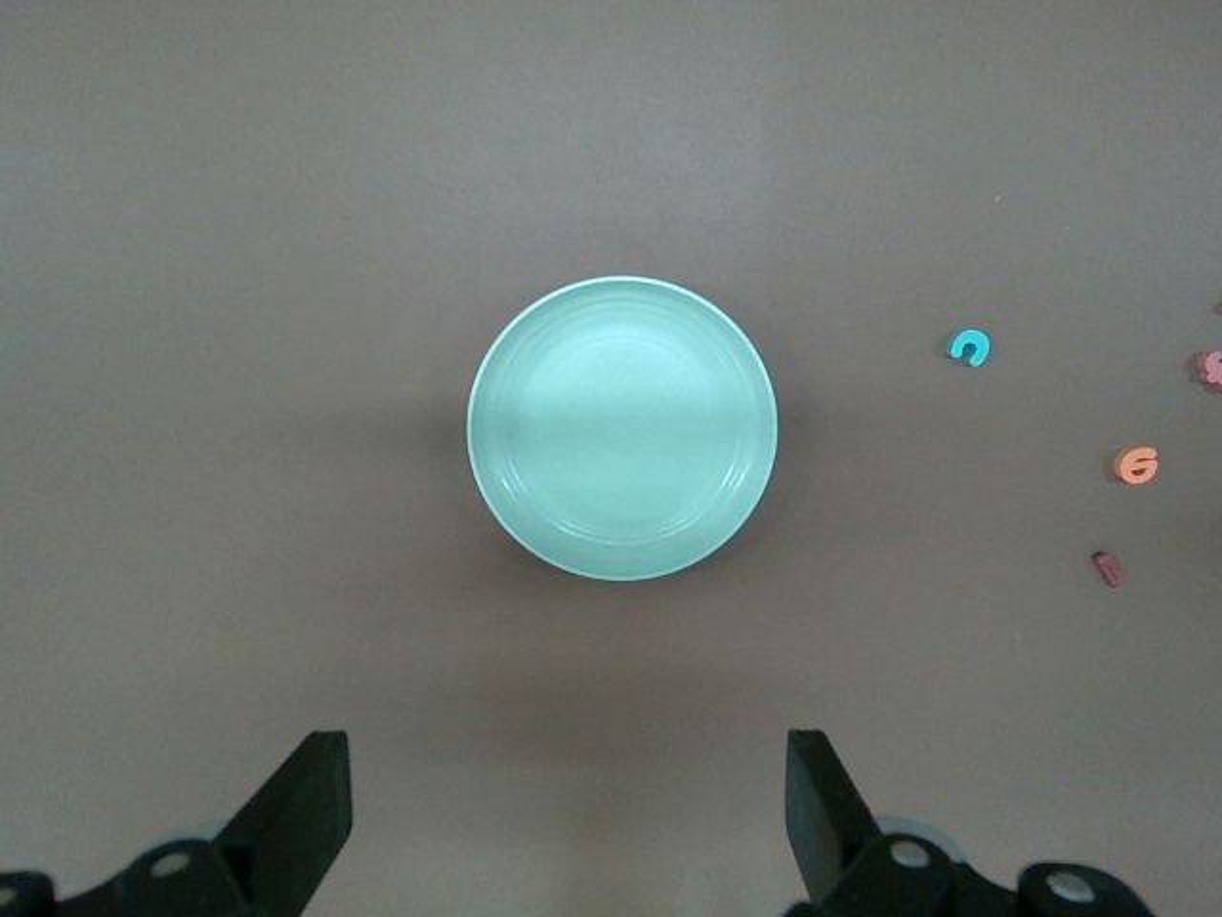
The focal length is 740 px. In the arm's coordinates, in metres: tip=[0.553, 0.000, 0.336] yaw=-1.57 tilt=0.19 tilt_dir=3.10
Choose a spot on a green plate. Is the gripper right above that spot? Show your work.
Green plate: pixel (621, 411)
Spot straight below the gripper: (604, 418)
Error right in the picture ~ 0.011 m
Error up in the picture ~ 0.004 m
Picture right, in the arm's axes = (cos(yaw), sin(yaw)) = (cos(-1.57), sin(-1.57)) = (0.001, -1.000)
Picture up, in the arm's axes = (-sin(yaw), cos(yaw)) = (1.000, 0.001)
Move = error right * picture right + error up * picture up = 0.011 * (0.001, -1.000) + 0.004 * (1.000, 0.001) = (0.004, -0.011) m
Goal = tip + move = (0.553, 0.000) + (0.004, -0.011) = (0.557, -0.011) m
Length of the move = sqrt(0.004**2 + (-0.011)**2) = 0.012 m
Lined up (within 0.02 m)? 0.012 < 0.02, so yes
